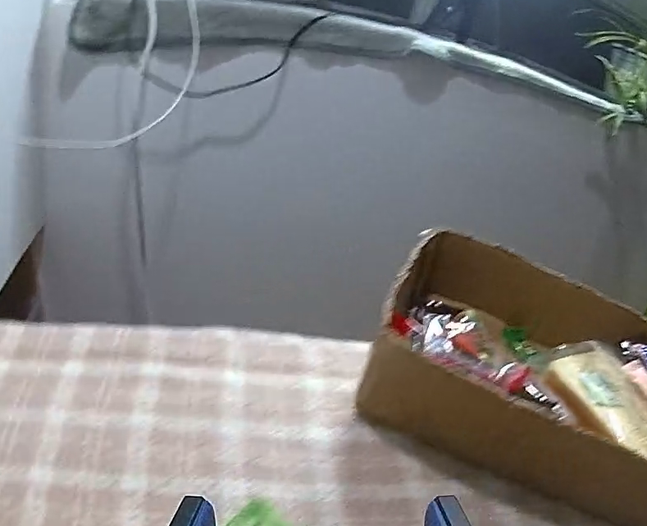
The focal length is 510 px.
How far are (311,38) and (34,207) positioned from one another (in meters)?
0.41

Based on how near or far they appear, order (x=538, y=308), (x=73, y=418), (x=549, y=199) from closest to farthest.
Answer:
1. (x=73, y=418)
2. (x=538, y=308)
3. (x=549, y=199)

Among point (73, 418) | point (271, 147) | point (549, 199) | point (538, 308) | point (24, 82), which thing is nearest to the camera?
point (73, 418)

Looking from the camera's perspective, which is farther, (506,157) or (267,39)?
(506,157)

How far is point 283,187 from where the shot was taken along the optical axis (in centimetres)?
68.0

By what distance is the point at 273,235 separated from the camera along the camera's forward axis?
713 millimetres

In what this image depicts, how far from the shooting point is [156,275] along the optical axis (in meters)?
0.72

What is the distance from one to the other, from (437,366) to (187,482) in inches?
5.19

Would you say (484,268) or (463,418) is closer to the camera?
(463,418)

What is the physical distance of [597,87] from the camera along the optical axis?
2.445 feet

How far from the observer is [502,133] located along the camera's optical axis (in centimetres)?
67.3

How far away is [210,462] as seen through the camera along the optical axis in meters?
0.23

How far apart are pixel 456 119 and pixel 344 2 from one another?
1.769 feet

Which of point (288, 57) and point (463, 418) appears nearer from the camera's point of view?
point (463, 418)

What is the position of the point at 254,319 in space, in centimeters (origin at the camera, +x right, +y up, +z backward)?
(-10.7, -8.7, -77.9)

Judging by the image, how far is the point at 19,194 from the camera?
0.54 meters

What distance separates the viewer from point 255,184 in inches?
26.51

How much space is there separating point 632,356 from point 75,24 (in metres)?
0.66

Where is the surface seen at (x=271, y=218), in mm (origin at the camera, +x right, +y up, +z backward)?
(-72, 63, -700)

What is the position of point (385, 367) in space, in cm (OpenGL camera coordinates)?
(3.2, -5.2, -25.1)

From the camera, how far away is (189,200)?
0.67 metres

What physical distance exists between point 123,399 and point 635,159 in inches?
32.01

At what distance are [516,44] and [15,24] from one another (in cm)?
69.0
